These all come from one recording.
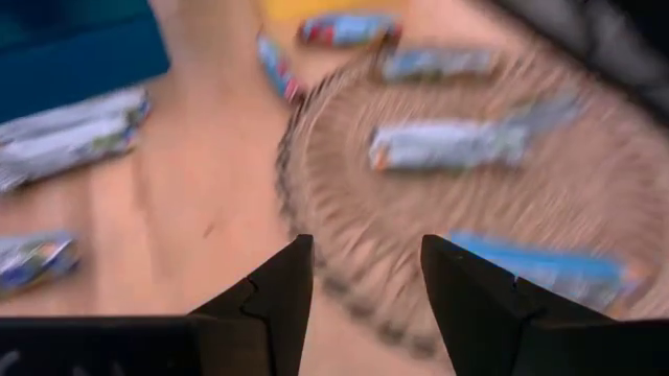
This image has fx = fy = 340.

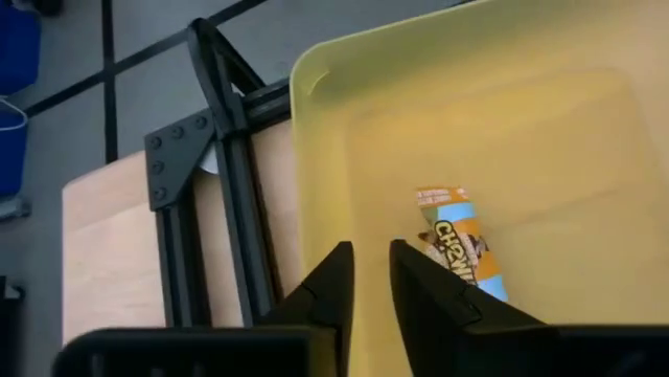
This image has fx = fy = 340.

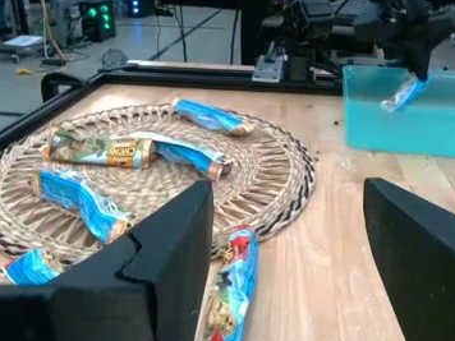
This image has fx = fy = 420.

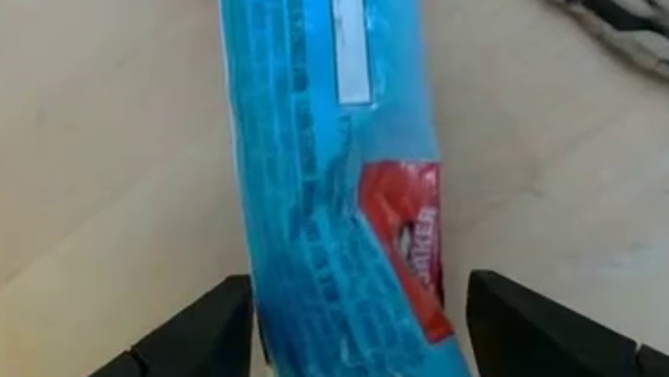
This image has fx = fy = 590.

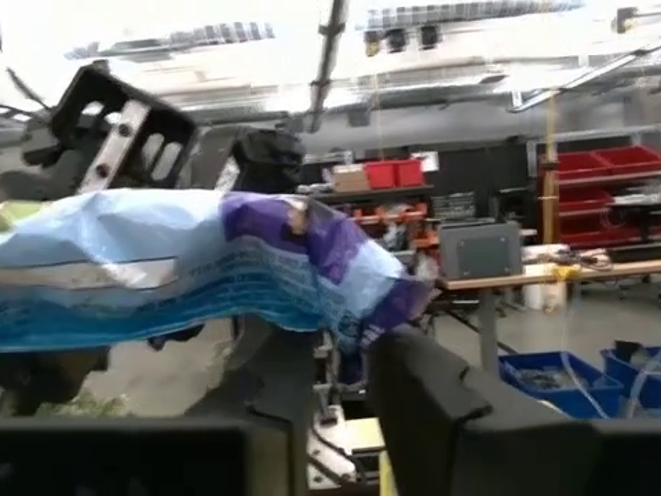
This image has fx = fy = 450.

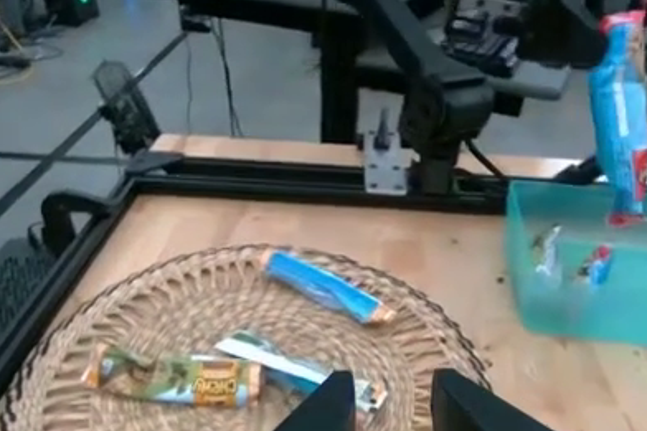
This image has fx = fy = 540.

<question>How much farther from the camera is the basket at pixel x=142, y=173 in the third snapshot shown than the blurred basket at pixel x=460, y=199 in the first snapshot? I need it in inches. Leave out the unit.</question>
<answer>6.5</answer>
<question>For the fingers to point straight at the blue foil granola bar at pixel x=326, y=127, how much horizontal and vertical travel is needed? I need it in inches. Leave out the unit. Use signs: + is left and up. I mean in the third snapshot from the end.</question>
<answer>(+0.3, +1.3)</answer>
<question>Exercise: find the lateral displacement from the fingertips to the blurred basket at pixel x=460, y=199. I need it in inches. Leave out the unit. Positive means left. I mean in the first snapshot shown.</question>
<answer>-3.8</answer>
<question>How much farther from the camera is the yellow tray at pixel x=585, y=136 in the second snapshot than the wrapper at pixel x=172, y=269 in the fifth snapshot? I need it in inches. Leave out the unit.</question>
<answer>3.5</answer>
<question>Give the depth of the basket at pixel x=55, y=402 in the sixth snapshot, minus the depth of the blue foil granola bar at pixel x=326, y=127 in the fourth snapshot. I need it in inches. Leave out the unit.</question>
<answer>12.2</answer>
